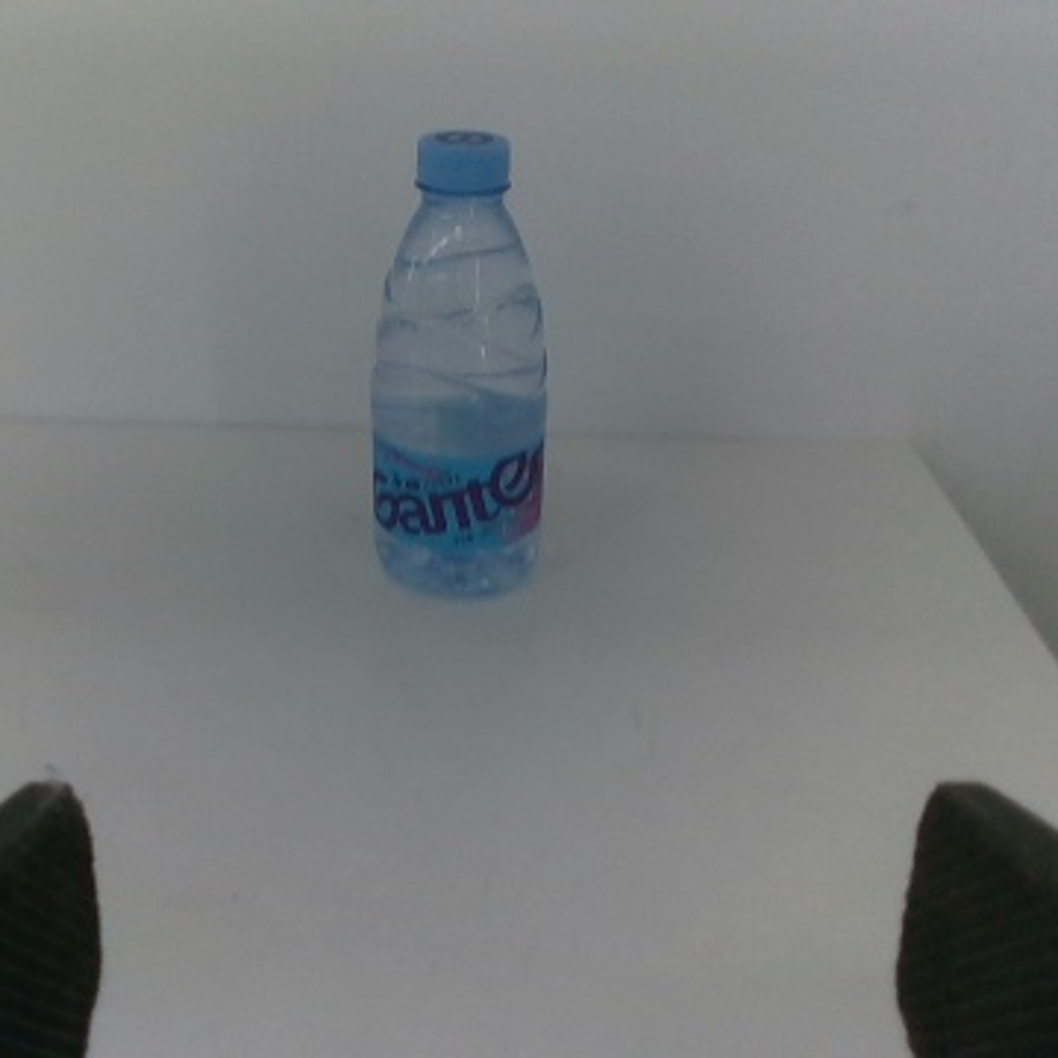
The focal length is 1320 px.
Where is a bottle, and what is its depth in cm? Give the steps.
Pixel: (462, 362)
Edge pixels: (458, 133), (458, 595)
Span in the image = 595 - 133 = 462 px
Actual span ≈ 16.9 cm
Distance = focal length × actual span / span in the image = 1320 × 16.9 / 462 = 48.3 cm
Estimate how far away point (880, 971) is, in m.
0.349
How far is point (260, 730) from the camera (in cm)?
43.6
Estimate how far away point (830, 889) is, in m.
0.377
